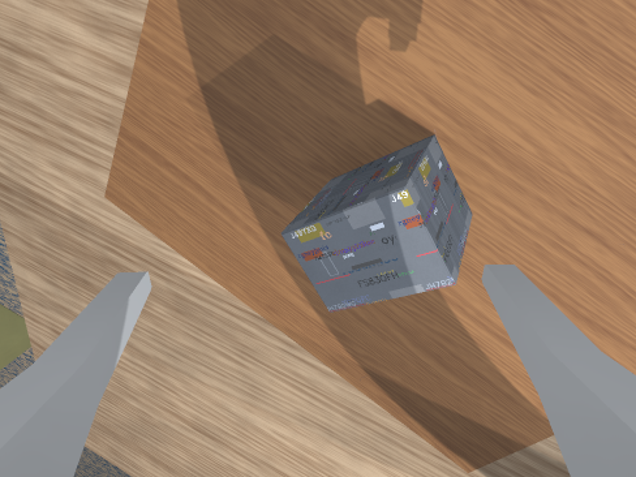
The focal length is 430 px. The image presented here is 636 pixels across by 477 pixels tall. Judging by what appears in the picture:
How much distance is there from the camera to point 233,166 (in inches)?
11.31

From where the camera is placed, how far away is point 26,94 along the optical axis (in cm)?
33.2

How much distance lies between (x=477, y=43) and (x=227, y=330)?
0.295 m

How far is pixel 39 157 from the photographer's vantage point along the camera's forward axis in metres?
0.364

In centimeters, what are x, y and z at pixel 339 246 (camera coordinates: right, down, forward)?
(1.0, 0.4, 20.0)

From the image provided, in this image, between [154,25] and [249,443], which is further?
[249,443]

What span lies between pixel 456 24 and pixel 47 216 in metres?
0.387

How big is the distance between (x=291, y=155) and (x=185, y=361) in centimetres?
26.9

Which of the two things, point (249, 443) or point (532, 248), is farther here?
point (249, 443)

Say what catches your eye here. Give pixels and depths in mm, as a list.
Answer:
- box (383,230): 186 mm

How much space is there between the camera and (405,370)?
32.0cm

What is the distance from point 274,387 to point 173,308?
0.116 metres

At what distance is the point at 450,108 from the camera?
0.705 ft

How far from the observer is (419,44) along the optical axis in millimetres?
206

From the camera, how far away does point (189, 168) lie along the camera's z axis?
0.304 meters

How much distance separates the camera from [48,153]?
14.05 inches

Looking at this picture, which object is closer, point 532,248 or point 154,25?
point 532,248

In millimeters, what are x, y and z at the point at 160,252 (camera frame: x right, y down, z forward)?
(-132, 11, 364)
